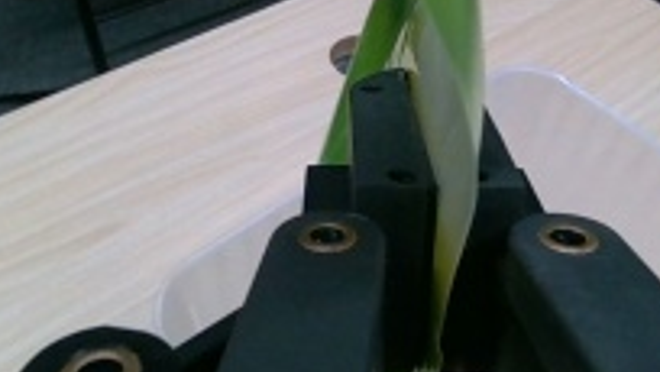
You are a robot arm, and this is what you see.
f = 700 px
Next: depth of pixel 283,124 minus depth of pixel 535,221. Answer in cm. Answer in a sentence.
The difference in camera distance, pixel 283,124 minus pixel 535,221, is 36.9 cm.
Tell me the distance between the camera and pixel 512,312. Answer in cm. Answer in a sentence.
As far as I can tell, pixel 512,312 is 8.0 cm from the camera.
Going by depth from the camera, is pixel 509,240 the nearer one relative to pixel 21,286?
Yes.
